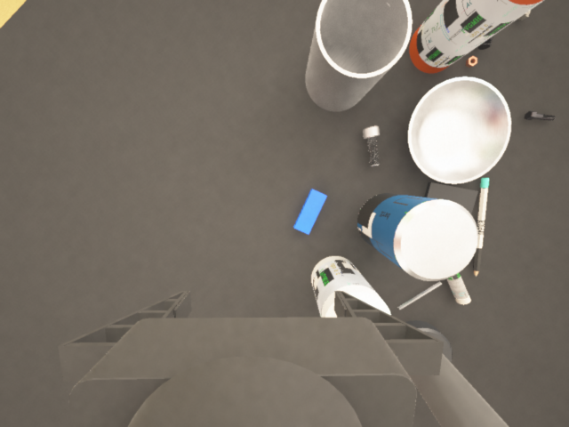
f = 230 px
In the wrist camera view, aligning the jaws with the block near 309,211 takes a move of 5cm to the right and 4cm up.
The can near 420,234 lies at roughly 19cm from the camera.
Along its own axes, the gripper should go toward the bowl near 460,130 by 24cm to the right and 14cm up.
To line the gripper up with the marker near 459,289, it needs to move 25cm to the right.
